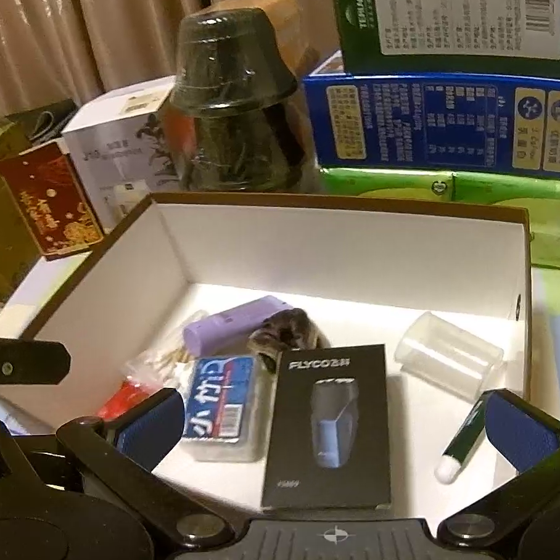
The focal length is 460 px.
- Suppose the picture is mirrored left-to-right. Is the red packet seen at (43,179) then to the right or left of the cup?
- Right
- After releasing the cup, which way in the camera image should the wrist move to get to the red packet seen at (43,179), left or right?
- Left
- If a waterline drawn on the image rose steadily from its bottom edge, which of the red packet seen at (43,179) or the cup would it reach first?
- The cup
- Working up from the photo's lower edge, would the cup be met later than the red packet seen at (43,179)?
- No
